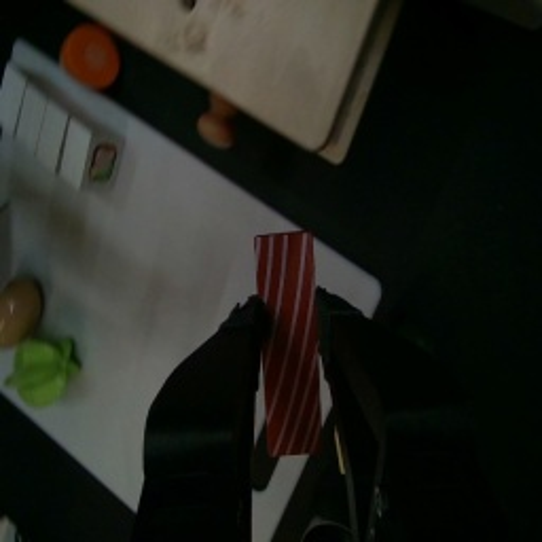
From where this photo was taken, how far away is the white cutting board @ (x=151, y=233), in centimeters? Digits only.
27.2
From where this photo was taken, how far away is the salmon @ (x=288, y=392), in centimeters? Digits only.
13.3
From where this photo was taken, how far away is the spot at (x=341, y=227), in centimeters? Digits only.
23.1
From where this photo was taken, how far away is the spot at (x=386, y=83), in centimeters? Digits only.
21.1
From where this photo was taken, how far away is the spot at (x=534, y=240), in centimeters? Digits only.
19.8
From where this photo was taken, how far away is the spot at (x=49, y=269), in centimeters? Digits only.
31.0
